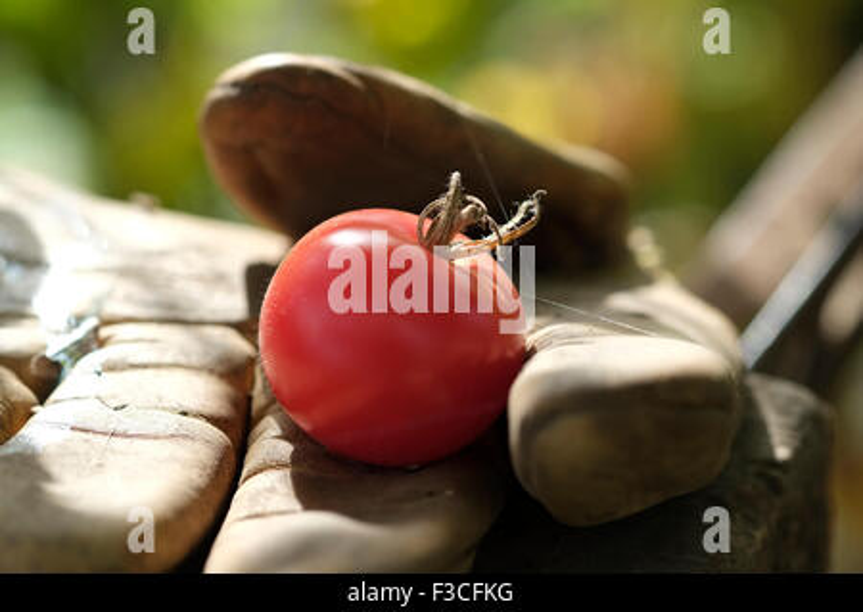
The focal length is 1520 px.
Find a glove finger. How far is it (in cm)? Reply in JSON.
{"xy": [394, 154], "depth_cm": 22.1}
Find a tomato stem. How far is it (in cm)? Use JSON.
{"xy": [470, 215], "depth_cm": 17.6}
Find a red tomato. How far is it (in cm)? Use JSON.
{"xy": [392, 348], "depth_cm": 17.1}
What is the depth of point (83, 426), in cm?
18.2
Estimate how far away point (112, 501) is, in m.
0.167
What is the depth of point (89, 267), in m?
0.227
